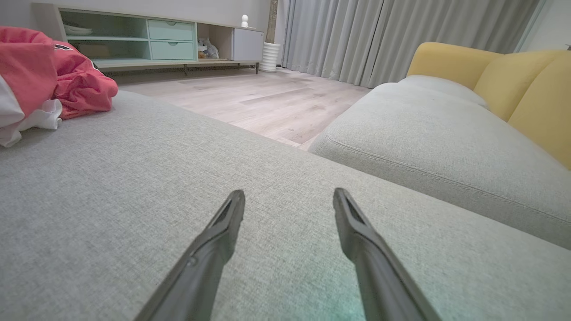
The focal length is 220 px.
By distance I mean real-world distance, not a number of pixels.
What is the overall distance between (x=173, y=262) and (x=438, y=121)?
2.028 feet

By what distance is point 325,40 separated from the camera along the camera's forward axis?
323.3cm

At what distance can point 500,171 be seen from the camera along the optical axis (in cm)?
36.7

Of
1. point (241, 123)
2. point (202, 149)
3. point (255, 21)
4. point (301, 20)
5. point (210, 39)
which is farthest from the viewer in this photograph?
point (301, 20)

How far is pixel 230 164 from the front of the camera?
204 millimetres

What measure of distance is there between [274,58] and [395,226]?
3.326 meters

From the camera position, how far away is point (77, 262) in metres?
0.104

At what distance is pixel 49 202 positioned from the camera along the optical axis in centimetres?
13.3

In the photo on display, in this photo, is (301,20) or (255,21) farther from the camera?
(301,20)

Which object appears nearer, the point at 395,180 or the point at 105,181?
the point at 105,181

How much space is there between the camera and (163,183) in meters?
0.164

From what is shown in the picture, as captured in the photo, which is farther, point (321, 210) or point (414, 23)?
point (414, 23)

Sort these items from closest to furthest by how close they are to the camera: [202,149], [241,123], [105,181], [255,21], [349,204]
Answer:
[349,204], [105,181], [202,149], [241,123], [255,21]

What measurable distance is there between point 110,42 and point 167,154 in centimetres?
217.0

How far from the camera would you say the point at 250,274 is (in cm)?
11.1

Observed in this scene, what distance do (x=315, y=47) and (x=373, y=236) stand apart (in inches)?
151.98

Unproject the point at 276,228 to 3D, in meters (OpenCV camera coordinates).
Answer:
(-0.006, 0.032, 0.140)

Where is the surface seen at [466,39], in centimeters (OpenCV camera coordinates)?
(209.8, -161.6, 245.6)

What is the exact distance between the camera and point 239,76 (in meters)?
2.567

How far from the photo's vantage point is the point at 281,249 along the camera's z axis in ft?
0.415

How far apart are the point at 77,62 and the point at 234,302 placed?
0.353 m

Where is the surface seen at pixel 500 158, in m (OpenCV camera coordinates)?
(0.401, -0.036, 0.397)

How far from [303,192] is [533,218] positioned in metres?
0.401
